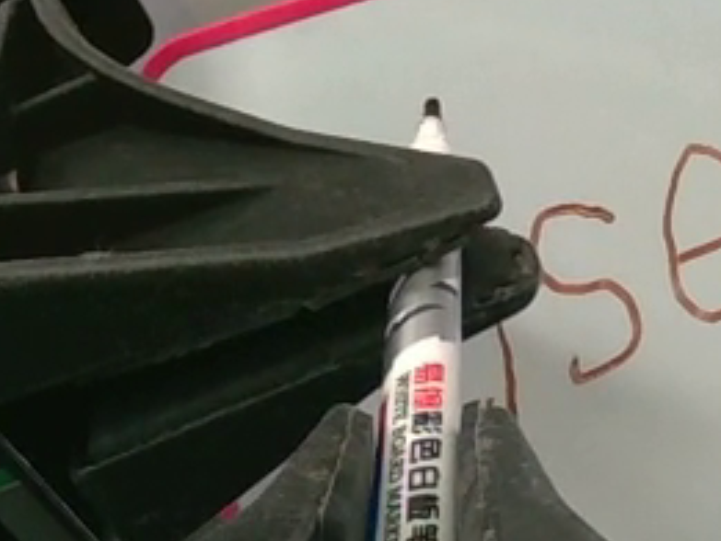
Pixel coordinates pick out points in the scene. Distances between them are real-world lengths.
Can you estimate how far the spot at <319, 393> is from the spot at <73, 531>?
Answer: around 46 mm
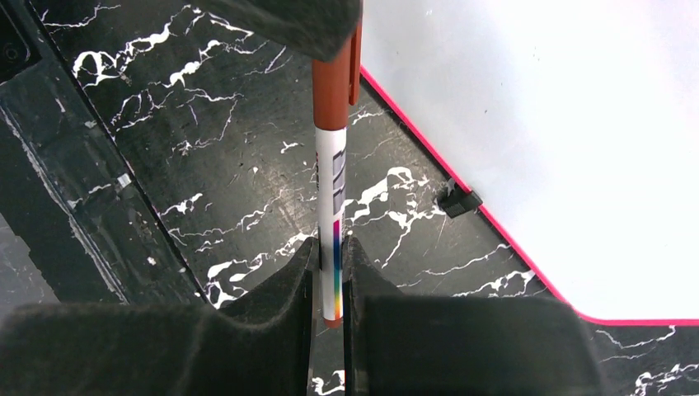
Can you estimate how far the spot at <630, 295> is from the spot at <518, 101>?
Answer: around 170 mm
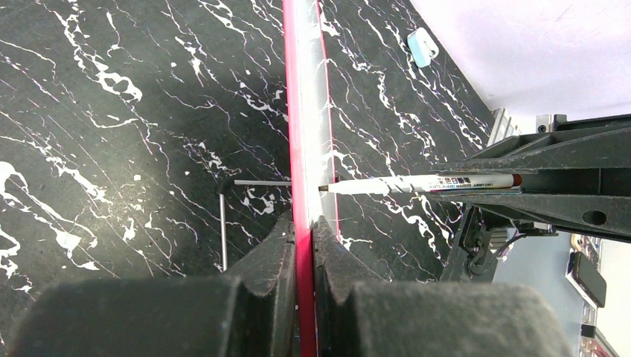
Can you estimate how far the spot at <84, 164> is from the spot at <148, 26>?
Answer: around 169 mm
